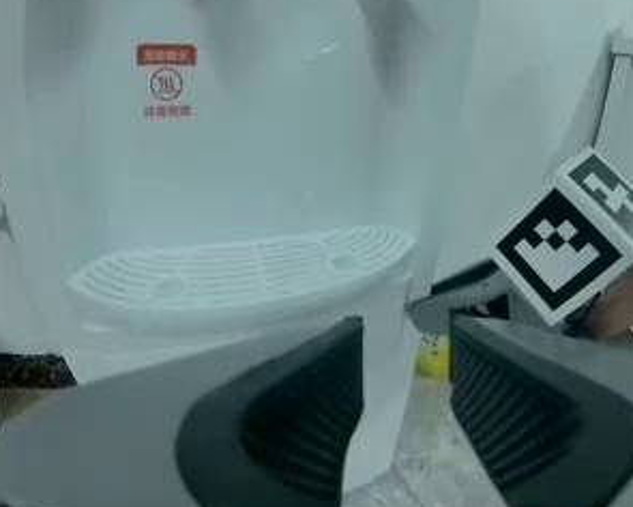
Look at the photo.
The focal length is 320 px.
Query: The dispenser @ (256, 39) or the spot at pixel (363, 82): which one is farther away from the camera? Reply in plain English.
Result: The spot at pixel (363, 82) is more distant.
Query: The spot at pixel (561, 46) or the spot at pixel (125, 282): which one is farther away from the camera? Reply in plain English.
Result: The spot at pixel (561, 46) is more distant.
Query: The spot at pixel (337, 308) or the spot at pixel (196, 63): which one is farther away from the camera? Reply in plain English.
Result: The spot at pixel (337, 308) is more distant.
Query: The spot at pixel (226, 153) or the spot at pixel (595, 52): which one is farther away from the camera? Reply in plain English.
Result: The spot at pixel (595, 52) is more distant.
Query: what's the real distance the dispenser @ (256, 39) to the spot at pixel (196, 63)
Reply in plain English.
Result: Roughly 3.8 cm in a straight line.
